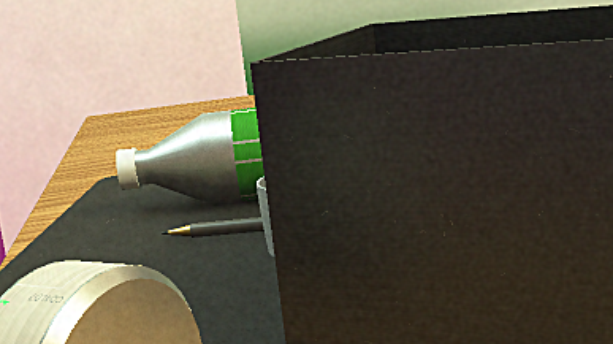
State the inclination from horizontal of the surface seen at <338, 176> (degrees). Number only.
90

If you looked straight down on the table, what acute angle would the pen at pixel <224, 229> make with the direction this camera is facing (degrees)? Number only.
84

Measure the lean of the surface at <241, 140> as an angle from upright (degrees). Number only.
30

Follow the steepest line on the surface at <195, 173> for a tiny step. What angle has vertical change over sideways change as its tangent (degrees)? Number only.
85

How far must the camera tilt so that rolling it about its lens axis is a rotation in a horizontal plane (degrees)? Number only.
77

